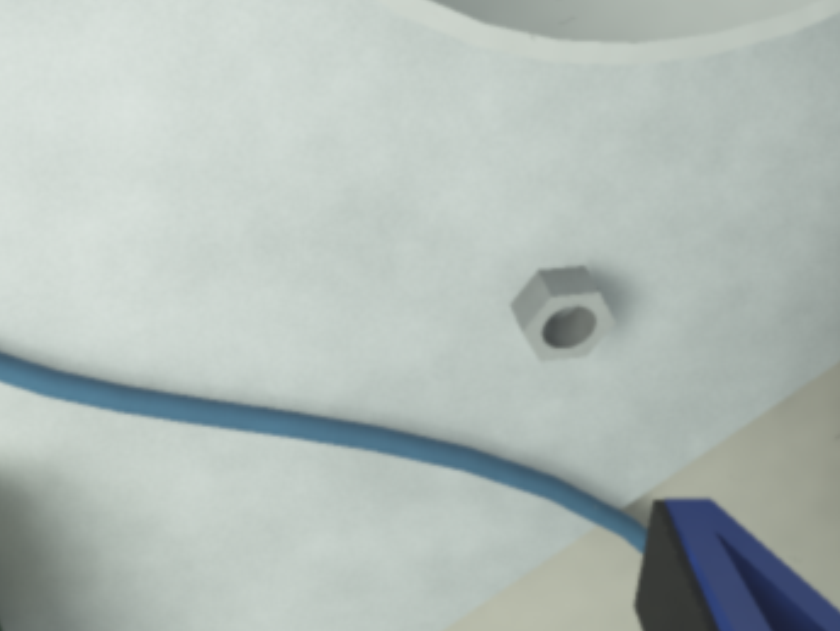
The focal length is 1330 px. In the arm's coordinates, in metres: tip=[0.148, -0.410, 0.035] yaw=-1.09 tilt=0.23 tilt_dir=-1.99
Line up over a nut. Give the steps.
Nut: pixel (568, 327)
Spot straight below the gripper: (174, 81)
Error right in the image ~ 0.075 m
Error up in the image ~ -0.058 m
Image right, in the arm's axes = (cos(yaw), sin(yaw)) = (cos(-1.09), sin(-1.09)) = (0.462, -0.887)
Image up, in the arm's axes = (-sin(yaw), cos(yaw)) = (0.887, 0.462)
Move = error right * image right + error up * image up = 0.075 * (0.462, -0.887) + (-0.058) * (0.887, 0.462) = (-0.017, -0.093) m
New position = tip + move = (0.148, -0.410) + (-0.017, -0.093) = (0.131, -0.503) m
Length of the move = sqrt((-0.017)**2 + (-0.093)**2) = 0.095 m
Already lined up (within 0.02 m)? 0.095 >= 0.02, so no
